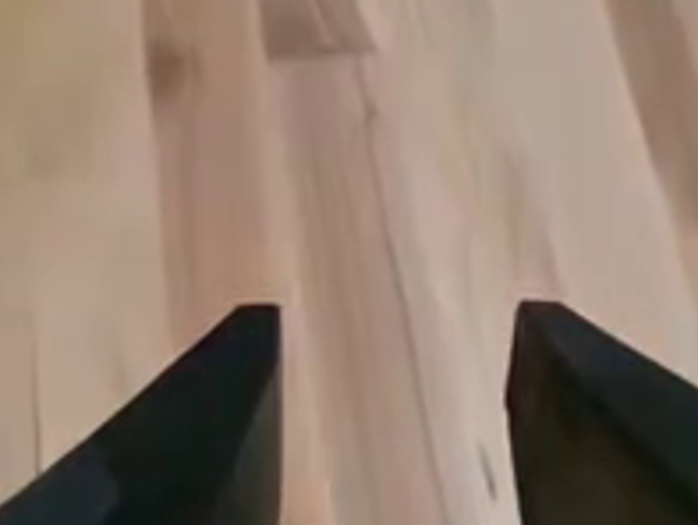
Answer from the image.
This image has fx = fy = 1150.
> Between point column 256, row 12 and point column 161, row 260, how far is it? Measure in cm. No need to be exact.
10 cm
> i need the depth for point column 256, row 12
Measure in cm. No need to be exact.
41 cm
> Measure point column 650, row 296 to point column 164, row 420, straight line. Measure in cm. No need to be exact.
33 cm
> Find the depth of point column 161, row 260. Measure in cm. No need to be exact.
37 cm
